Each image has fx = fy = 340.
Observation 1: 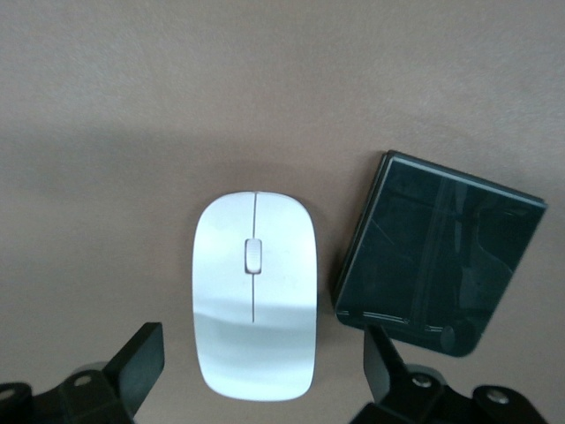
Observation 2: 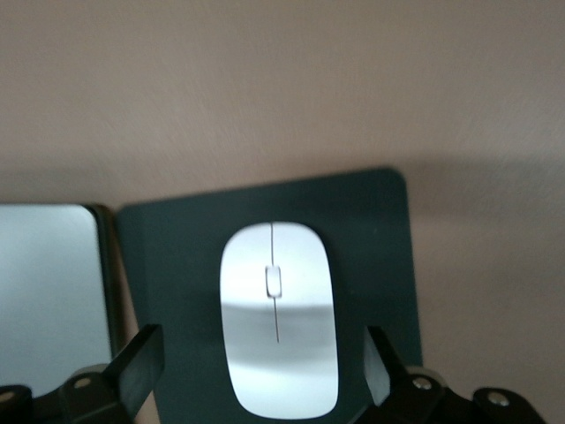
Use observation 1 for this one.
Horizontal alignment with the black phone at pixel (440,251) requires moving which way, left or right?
Right.
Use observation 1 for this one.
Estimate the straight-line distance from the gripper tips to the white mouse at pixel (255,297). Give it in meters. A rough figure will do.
0.03 m.
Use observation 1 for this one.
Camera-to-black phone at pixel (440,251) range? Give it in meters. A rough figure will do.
0.15 m.
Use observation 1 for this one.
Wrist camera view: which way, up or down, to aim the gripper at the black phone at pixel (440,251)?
Up.
